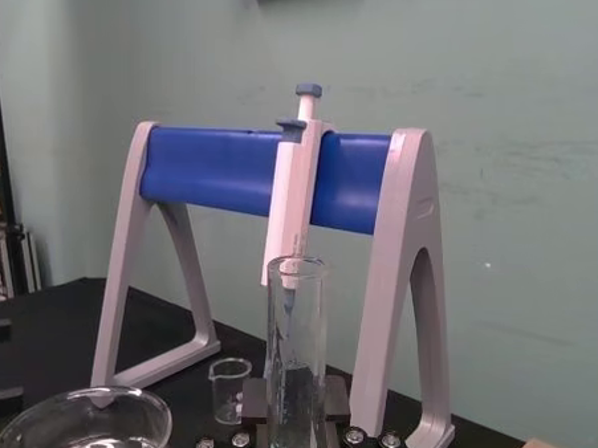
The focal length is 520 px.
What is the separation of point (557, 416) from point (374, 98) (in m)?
0.511

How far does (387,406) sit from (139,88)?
92.5 centimetres

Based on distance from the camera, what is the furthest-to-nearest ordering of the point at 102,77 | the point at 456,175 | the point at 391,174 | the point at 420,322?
1. the point at 102,77
2. the point at 456,175
3. the point at 420,322
4. the point at 391,174

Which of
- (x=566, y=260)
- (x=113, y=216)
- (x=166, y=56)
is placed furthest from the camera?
(x=113, y=216)

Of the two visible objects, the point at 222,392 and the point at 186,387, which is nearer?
the point at 222,392

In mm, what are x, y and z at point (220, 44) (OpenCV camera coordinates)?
(-149, -342, 976)

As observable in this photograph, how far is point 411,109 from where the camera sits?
2.507 ft

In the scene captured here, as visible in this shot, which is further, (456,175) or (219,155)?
(456,175)

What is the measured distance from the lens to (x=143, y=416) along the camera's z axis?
31.5 cm

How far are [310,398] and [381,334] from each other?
19.5 cm

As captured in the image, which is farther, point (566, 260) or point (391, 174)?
point (566, 260)

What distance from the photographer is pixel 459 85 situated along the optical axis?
71.5cm

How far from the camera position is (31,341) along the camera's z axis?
652 millimetres

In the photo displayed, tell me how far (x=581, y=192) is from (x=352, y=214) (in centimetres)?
41.8

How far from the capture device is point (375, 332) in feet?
1.120

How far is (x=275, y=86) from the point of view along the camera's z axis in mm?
913

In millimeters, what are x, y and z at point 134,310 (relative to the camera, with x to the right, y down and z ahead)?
(-238, 126, 745)

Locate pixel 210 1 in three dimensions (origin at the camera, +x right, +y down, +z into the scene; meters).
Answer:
(-0.169, -0.422, 0.969)

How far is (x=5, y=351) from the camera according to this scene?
0.625 meters

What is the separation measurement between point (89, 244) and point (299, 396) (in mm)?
1444

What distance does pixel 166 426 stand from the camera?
0.943 feet

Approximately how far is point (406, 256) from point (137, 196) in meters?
0.279

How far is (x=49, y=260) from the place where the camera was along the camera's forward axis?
1657 millimetres
